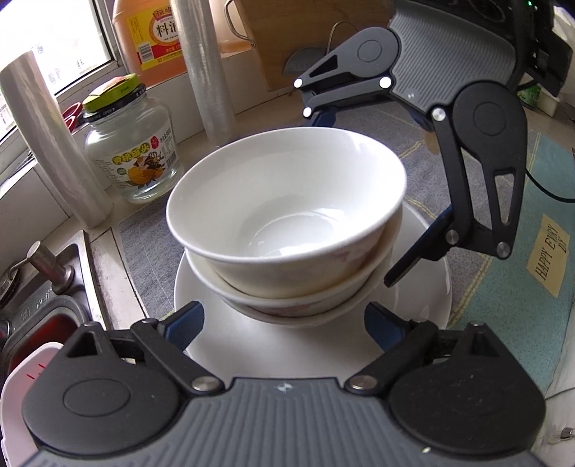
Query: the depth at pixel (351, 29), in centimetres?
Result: ~36.2 cm
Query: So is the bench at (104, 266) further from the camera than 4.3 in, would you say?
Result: yes
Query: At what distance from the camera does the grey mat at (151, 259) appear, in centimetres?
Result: ~24.2 cm
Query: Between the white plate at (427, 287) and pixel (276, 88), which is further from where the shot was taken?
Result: pixel (276, 88)
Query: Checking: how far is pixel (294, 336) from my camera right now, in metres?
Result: ~0.178 m
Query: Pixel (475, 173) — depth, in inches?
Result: ~10.7 in
